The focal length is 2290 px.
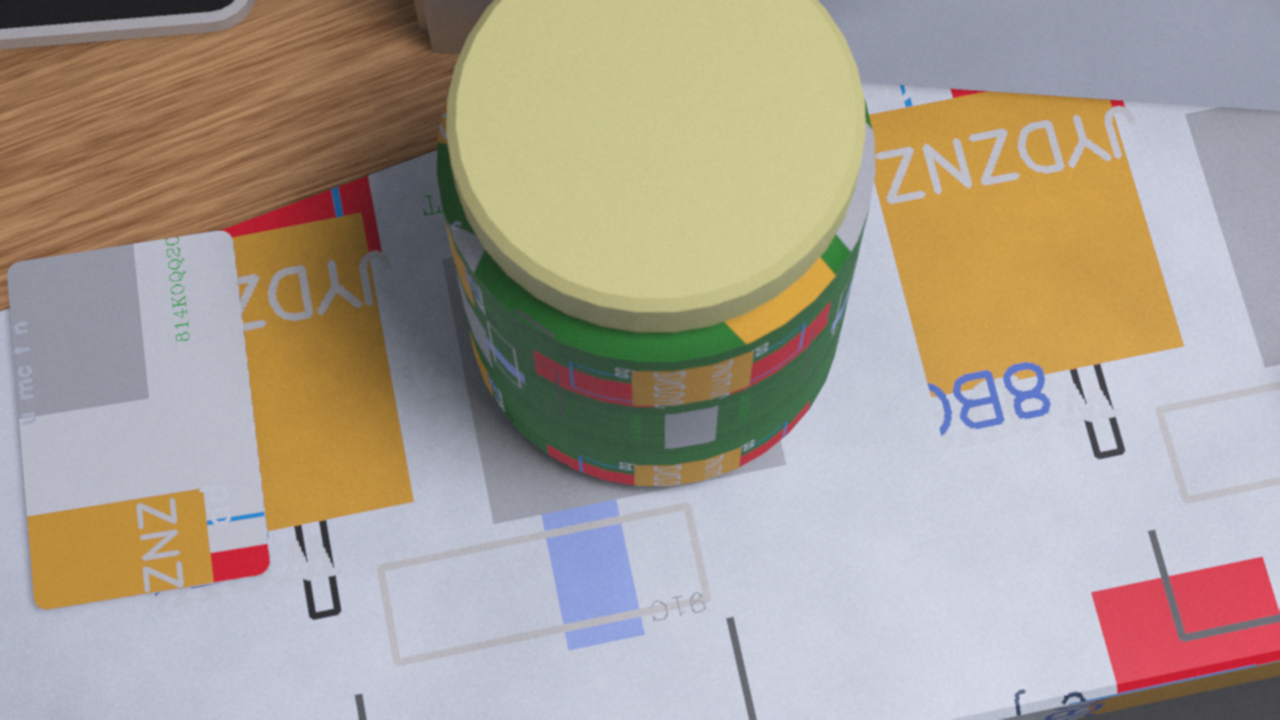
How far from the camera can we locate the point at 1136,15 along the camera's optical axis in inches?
20.51

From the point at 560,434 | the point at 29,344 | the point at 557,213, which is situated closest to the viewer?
the point at 557,213

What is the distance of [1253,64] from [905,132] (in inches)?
3.28

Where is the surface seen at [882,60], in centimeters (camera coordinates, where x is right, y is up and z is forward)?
(5.8, 7.2, 55.2)

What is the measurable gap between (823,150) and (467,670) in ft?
0.512

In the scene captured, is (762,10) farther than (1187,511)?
No

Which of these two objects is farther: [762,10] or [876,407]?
[876,407]

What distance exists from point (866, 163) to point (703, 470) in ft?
0.313

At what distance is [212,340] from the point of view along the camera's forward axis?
54.2cm

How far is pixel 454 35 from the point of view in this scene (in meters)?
0.557

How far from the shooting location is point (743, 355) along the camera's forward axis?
450 mm

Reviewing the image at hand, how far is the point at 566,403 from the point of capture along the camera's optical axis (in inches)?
18.94

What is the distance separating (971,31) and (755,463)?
0.112m

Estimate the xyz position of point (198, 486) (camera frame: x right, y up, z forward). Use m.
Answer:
(-0.102, -0.029, 0.530)

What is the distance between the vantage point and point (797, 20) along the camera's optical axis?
44.4 centimetres

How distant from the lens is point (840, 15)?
20.95 inches

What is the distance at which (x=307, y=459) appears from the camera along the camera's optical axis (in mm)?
534
